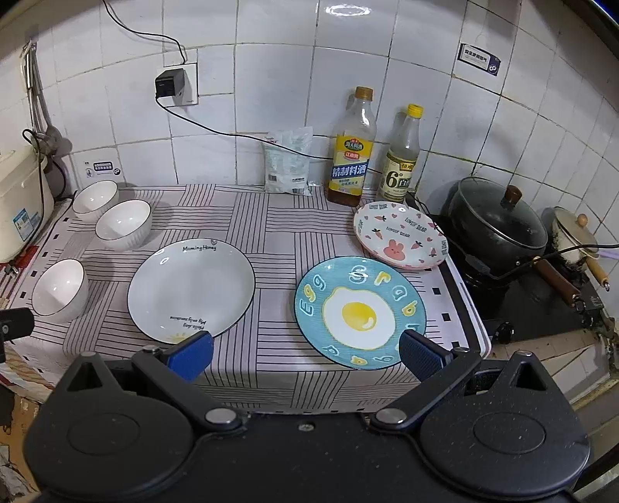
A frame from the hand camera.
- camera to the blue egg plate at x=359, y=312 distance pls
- 42.2 centimetres.
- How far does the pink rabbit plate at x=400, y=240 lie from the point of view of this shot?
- 55.0 centimetres.
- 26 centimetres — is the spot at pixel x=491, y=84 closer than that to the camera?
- No.
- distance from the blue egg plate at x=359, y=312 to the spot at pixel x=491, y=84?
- 60.4 centimetres.
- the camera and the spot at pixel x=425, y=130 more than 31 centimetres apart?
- Yes.
